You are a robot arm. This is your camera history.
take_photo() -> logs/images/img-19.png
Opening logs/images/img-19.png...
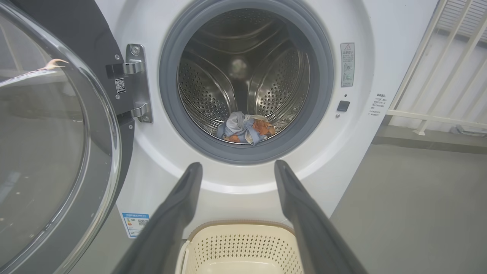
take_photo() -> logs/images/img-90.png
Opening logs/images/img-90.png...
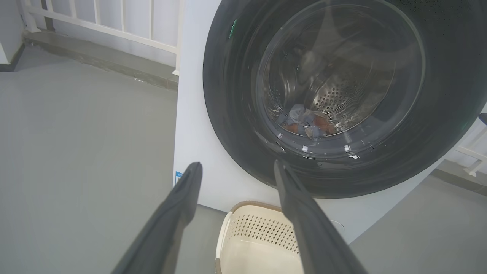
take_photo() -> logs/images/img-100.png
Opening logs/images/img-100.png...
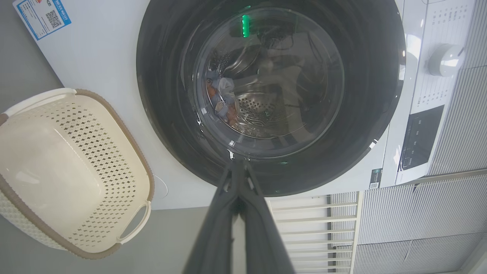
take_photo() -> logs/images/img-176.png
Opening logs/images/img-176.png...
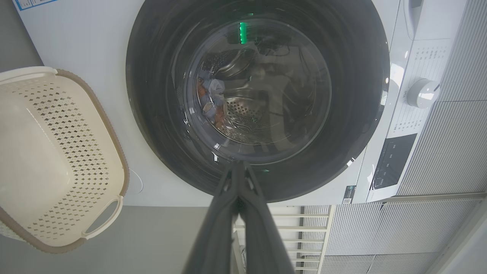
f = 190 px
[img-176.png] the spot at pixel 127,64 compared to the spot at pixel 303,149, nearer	The spot at pixel 127,64
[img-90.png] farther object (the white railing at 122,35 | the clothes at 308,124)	The white railing
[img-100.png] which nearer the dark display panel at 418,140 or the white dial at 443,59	The white dial
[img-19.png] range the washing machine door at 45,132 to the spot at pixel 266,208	44 centimetres
